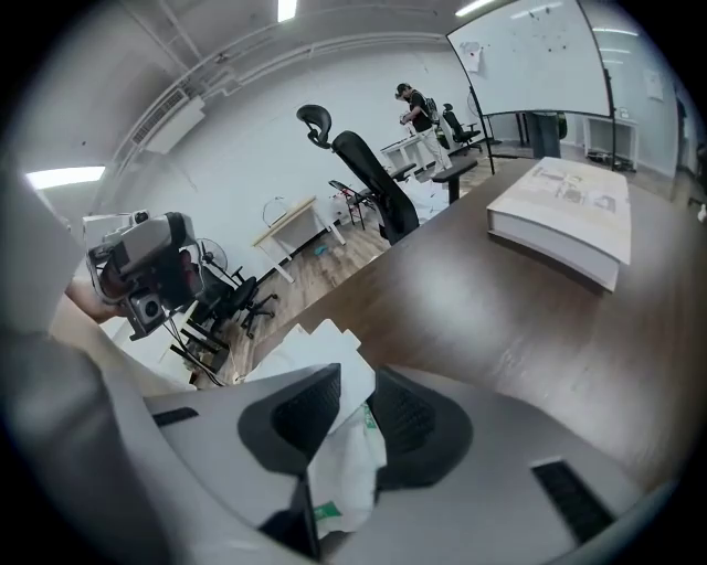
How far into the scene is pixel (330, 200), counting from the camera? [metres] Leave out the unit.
2.83
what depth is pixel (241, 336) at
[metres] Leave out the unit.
1.98
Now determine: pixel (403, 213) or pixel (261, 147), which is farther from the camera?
pixel (261, 147)
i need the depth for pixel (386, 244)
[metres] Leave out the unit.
1.81
